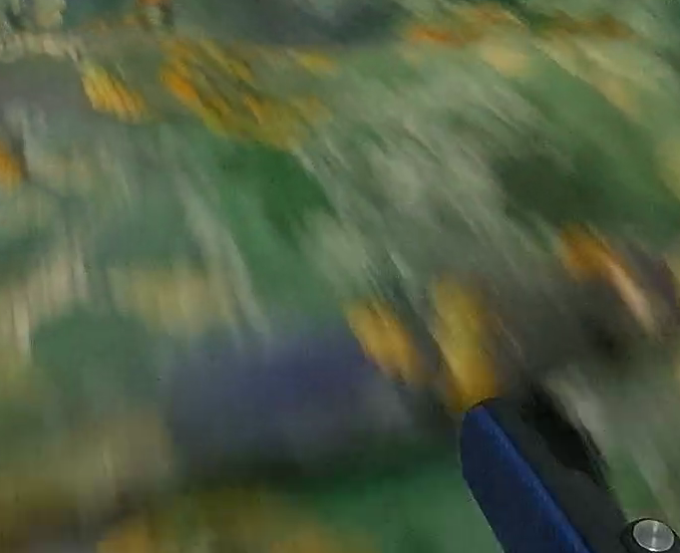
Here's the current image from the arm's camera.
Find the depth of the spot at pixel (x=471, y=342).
7 inches or so.
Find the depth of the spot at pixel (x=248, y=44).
About 10 inches from the camera.
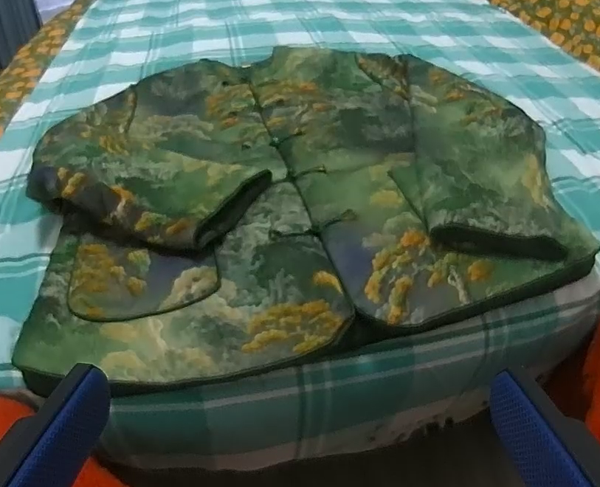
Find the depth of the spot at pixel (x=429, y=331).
15 inches or so.
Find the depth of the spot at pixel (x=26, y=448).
About 3 inches from the camera.
